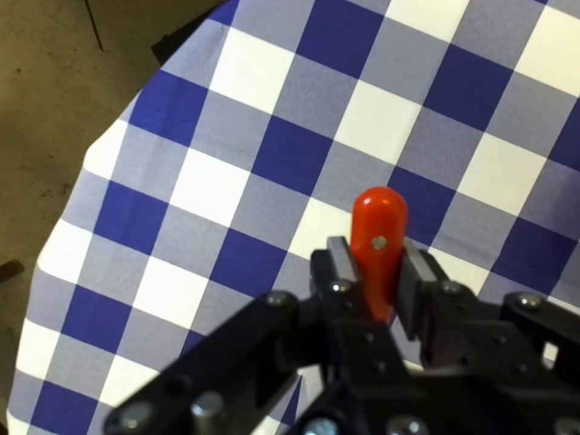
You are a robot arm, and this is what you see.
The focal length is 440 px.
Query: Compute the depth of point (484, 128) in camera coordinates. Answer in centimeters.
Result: 28.7 cm
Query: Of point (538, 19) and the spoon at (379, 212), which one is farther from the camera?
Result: point (538, 19)
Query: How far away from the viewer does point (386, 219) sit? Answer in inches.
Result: 5.9 in
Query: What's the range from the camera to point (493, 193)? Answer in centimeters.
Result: 29.4 cm
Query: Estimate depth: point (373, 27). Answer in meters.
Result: 0.279 m
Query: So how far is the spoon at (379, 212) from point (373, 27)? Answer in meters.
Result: 0.176 m
